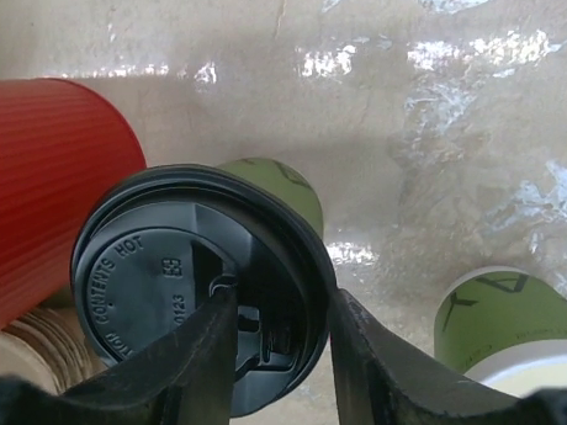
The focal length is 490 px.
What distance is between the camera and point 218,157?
262mm

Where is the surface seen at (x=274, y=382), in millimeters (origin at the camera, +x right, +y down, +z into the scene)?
(-3, 55, 154)

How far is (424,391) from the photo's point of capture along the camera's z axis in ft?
0.23

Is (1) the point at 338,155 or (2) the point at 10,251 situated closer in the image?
(2) the point at 10,251

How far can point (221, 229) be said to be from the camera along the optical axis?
14.3 cm

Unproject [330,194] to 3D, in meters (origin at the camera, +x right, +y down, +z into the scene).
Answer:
(0.025, -0.009, 0.257)

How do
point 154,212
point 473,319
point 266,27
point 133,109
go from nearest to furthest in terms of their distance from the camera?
point 154,212 → point 473,319 → point 266,27 → point 133,109

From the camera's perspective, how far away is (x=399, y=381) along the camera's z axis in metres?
0.07

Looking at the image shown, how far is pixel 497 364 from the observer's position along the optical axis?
0.514ft

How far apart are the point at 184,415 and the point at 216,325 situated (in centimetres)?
3.9

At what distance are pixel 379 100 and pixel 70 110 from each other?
14.7 centimetres

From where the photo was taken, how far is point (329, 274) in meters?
0.15

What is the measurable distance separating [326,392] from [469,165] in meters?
0.16

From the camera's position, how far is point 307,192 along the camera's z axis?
0.24 meters

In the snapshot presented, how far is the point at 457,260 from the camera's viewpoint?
0.25m

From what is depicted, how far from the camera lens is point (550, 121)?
9.00 inches

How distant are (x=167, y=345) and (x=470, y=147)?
0.19m

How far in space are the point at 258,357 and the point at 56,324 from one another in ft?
0.49

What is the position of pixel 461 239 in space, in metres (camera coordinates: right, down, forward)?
(0.093, 0.014, 0.251)

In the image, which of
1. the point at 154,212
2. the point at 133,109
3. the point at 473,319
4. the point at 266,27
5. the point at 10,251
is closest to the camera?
the point at 154,212

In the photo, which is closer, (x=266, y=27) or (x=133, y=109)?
(x=266, y=27)

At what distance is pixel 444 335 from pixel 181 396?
17.2cm

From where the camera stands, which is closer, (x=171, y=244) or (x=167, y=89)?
(x=171, y=244)
